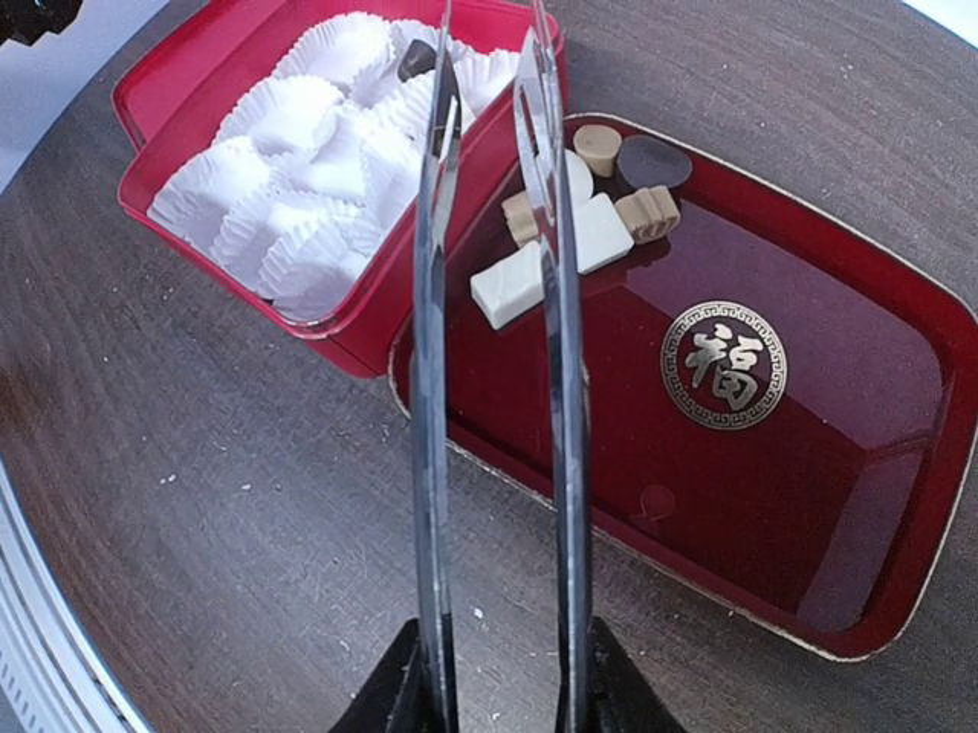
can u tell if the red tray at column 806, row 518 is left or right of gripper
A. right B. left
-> A
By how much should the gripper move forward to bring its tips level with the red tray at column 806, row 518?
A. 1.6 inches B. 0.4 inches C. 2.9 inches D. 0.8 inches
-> C
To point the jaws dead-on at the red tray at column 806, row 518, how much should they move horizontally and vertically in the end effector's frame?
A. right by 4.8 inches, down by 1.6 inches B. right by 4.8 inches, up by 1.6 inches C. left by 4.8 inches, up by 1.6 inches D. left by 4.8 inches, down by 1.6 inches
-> A
